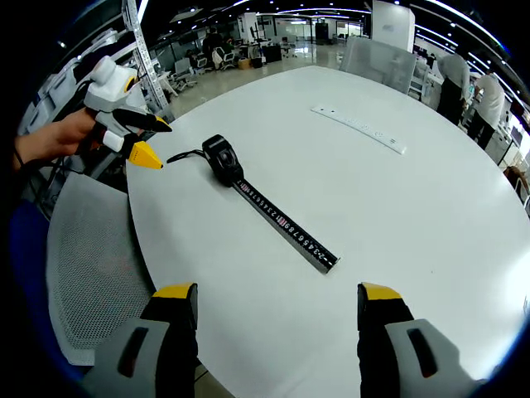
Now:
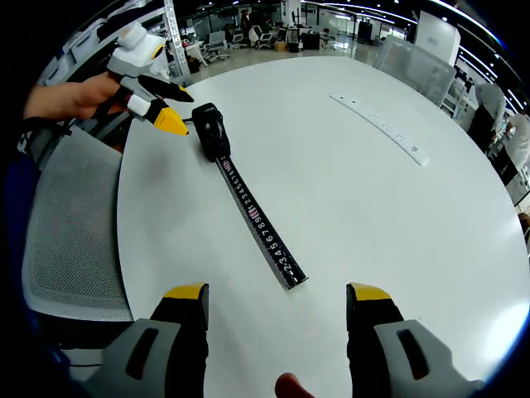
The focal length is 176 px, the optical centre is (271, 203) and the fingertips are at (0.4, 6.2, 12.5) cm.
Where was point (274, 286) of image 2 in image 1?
[312, 273]
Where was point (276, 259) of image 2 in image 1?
[311, 251]
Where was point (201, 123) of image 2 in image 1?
[213, 154]
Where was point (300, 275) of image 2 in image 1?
[332, 259]
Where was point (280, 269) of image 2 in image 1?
[317, 259]
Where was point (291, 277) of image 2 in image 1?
[326, 262]
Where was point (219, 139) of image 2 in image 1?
[233, 166]
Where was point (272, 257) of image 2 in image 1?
[307, 251]
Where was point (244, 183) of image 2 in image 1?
[266, 199]
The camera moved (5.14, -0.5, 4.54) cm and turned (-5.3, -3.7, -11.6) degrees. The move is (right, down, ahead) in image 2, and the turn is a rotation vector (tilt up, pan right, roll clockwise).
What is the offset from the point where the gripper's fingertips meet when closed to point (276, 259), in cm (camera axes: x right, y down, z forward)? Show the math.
Match in image 1: (311, 251)
Lens distortion: small
Without the rotation = (311, 251) rotated by (5.3, 3.7, 11.6) degrees = (313, 243)
Shift in x = 313 − 276 = 37 px
Pixels from centre = 313 − 271 = 42 px
Depth = (focal length × move right − pixels from centre × move ahead) / shift = (176 × 5.14 − 42 × 4.54) / 37 = (904.64 − 190.68) / 37 = 713.96 / 37 = 19.3 cm
Right of the camera ≈ 0.5 cm
Down from the camera ≈ 6.3 cm
From the fingertips = (right, down, depth) − fingertips = (0.5, 6.3, 19.3) − (0.4, 6.2, 12.5) = (0.1, 0.1, 6.8) cm
Is that point where the fingertips would close? no
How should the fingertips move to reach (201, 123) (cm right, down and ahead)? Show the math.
Match in image 1: (213, 154)
Lens distortion: too large to triangulate
Depth by eye ≈ 23.9 cm
Right of the camera ≈ -11.0 cm
Down from the camera ≈ -12.4 cm
From the fingertips = (right, down, depth) − fingertips = (-11.0, -12.4, 23.9) − (0.4, 6.2, 12.5) = (-11.4, -18.6, 11.4) cm
Is that point where the fingertips would close? no
